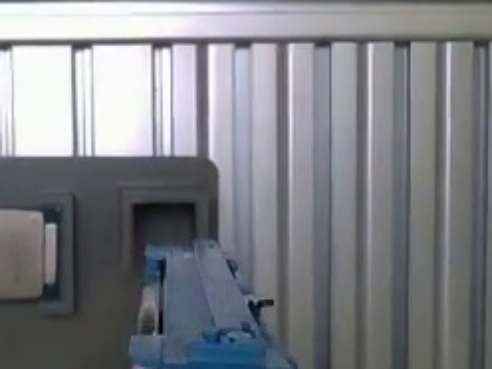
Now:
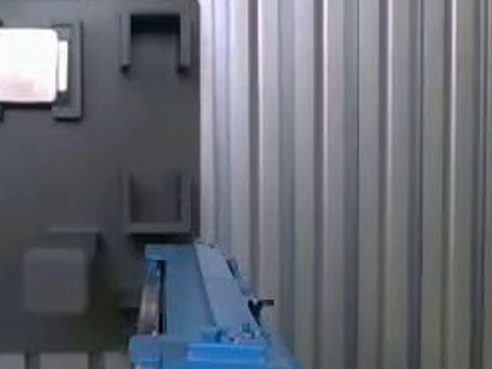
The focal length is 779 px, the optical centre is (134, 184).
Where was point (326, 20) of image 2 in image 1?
[371, 187]
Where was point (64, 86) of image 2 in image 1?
[52, 278]
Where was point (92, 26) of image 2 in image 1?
[87, 202]
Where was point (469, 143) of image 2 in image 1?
out of view
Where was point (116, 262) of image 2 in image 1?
out of view
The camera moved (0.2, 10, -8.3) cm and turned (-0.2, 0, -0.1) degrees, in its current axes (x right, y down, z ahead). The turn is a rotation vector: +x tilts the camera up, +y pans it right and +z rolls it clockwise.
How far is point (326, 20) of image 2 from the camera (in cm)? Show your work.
Same point in image 1: (371, 187)
Lens distortion: small
With the camera's turn undone = (371, 187) rotated by (0.2, 0, 0.1) degrees = (371, 185)
Parallax in y = 185 - 20 = 165 px
Pixels from centre = 185 - 184 = 1 px
Depth = (focal length · move down - pixels from centre · move ahead) / parallax = (779 · 10 - 1 · (-8.3)) / 165 = (7790 - (-8.3)) / 165 = 7798.3 / 165 = 47.3 cm
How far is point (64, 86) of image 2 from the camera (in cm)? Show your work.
Same point in image 1: (52, 278)
Lens distortion: small
With the camera's turn undone = (52, 278) rotated by (0.2, 0, 0.1) degrees = (52, 275)
Parallax in y = 275 - 86 = 189 px
Pixels from centre = 275 - 184 = 91 px
Depth = (focal length · move down - pixels from centre · move ahead) / parallax = (779 · 10 - 91 · (-8.3)) / 189 = (7790 - (-755.3)) / 189 = 8545.3 / 189 = 45.2 cm
